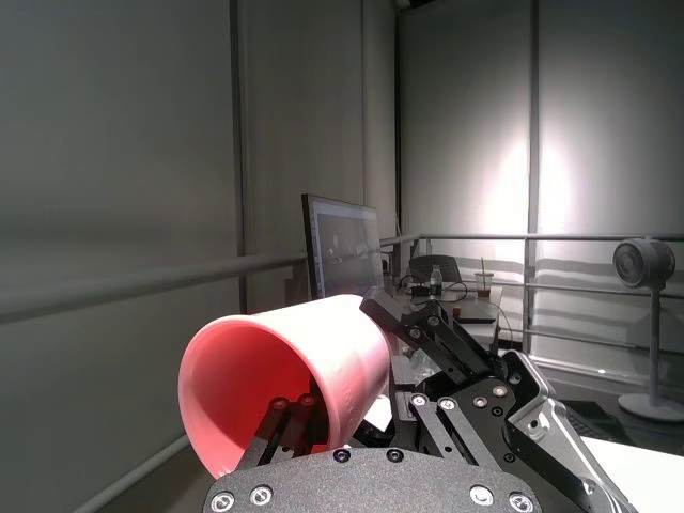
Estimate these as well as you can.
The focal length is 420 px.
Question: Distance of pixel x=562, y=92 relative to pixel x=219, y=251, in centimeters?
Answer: Approx. 239.9 cm.

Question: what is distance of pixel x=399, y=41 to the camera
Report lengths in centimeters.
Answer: Approx. 310.6 cm.

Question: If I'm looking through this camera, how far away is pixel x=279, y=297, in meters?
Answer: Approx. 1.518 m.

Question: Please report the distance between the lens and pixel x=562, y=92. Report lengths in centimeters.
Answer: Approx. 255.8 cm.

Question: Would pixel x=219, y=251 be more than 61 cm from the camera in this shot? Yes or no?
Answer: Yes.

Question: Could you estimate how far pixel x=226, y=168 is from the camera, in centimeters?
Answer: Approx. 124.0 cm.

